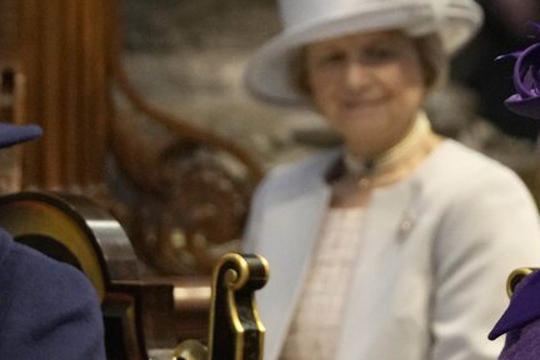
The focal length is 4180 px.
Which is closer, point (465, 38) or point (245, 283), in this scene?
point (245, 283)

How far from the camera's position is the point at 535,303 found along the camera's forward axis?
244 inches

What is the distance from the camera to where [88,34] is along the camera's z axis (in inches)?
431

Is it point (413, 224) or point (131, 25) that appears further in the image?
point (131, 25)

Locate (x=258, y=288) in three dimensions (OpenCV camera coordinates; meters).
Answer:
(-0.02, 0.16, 6.20)

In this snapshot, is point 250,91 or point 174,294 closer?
point 174,294

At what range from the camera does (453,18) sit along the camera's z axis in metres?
9.22

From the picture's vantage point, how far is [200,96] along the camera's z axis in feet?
41.3

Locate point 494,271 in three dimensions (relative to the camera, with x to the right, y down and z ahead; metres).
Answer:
(0.45, 0.19, 8.46)

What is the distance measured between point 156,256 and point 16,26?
94 cm

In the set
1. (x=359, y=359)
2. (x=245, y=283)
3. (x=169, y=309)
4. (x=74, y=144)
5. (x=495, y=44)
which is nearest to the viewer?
(x=245, y=283)

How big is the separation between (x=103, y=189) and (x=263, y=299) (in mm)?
1845

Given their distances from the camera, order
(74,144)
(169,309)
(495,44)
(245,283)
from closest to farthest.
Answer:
(245,283), (169,309), (74,144), (495,44)

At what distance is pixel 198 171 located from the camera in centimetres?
1131

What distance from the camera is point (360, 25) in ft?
29.7

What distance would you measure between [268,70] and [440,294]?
1.26m

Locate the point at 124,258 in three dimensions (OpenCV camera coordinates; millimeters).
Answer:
(-258, 139, 7423)

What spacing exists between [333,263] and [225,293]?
2822mm

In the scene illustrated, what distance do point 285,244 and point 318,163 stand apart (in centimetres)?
34

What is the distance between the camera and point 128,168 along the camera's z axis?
36.7ft

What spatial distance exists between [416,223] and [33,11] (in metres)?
2.20

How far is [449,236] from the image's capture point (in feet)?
28.3

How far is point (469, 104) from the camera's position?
13.9m
